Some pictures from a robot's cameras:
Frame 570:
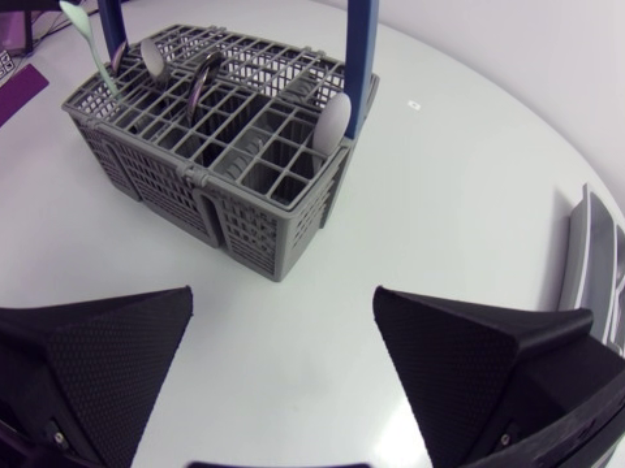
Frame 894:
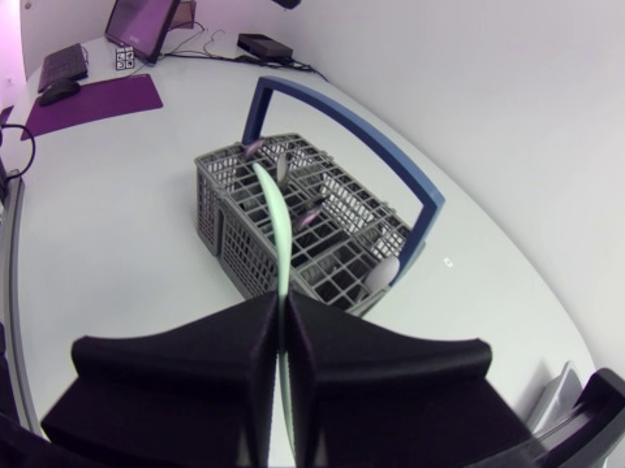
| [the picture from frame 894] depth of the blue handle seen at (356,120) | 21.4 cm. |
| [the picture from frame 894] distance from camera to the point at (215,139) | 51.9 cm. |
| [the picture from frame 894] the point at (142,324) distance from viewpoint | 27.0 cm. |
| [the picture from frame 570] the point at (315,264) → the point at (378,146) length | 16.7 cm. |
